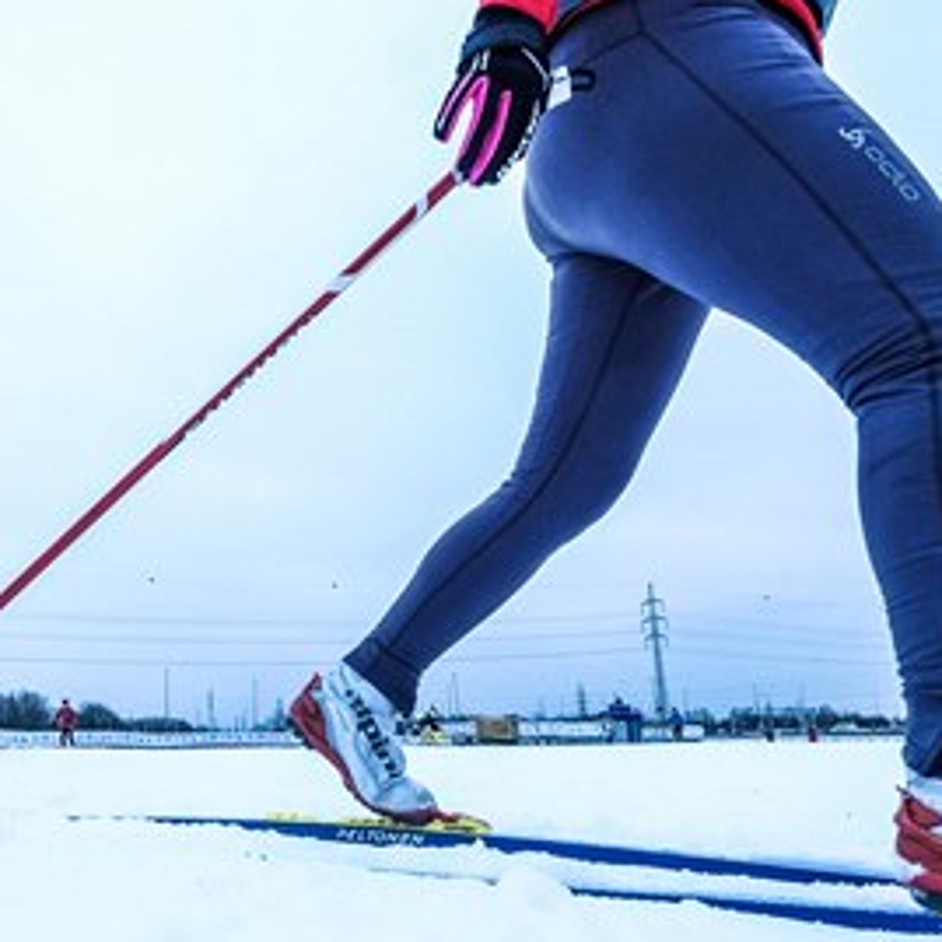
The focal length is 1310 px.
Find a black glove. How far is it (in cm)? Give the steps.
Position in the image: (495, 92)
Endpoints: (474, 183), (516, 12)
Size in pixels = √((516 − 474)² + (183 − 12)²) = 176 px
Physical size ≈ 17.4 cm
Distance from the camera = focal length × physical size / size in pixels = 1310 × 17.4 / 176 = 129.5 cm
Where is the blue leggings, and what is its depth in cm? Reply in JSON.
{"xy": [796, 267], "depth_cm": 122.5}
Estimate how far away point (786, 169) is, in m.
1.232
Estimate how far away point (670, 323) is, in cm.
164.0
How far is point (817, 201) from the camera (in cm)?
121.5
